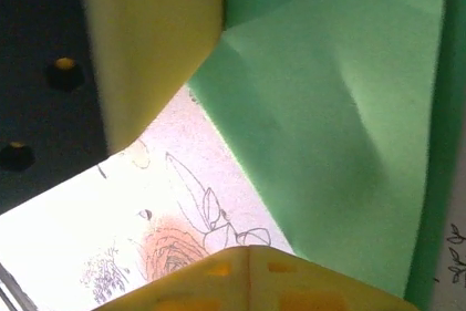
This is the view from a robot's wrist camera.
do i go right to grab the green paper seen at (327, 130)? (yes/no)
Yes.

I want to know how far the green paper seen at (327, 130) is from the camera. Answer in a sentence.
The green paper seen at (327, 130) lies at roughly 0.091 m from the camera.

